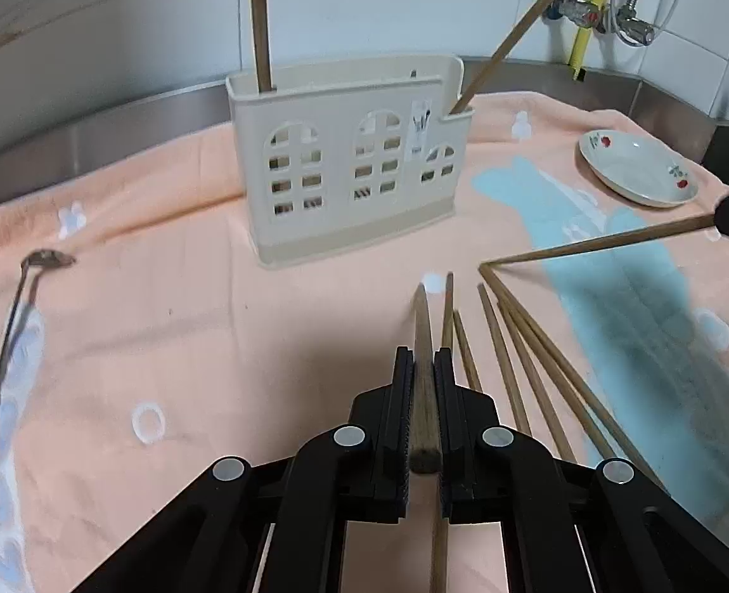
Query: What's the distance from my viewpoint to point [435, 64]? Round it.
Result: ~0.29 m
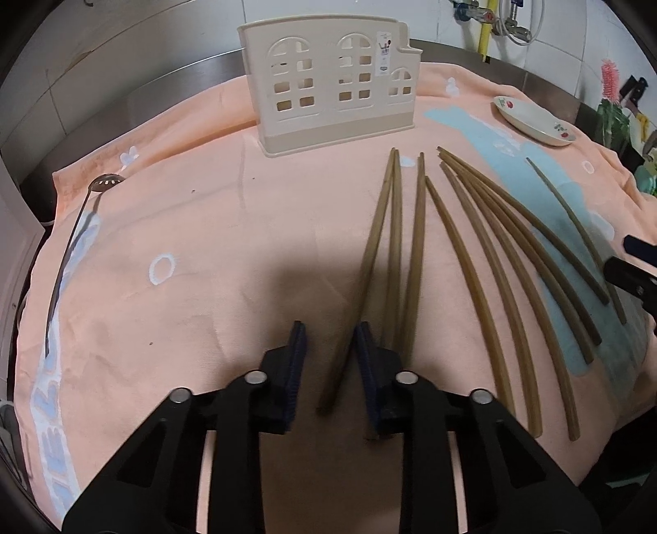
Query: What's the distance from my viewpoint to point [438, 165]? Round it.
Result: ~0.22 m
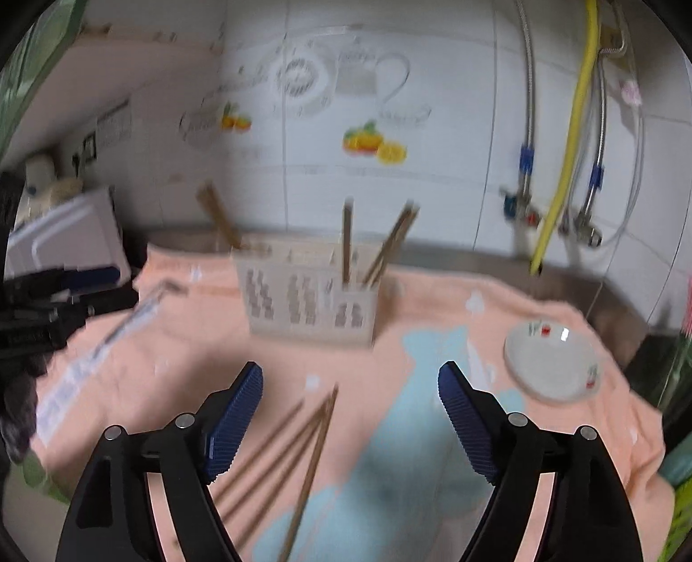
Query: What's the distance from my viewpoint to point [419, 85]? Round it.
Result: ~0.32 m
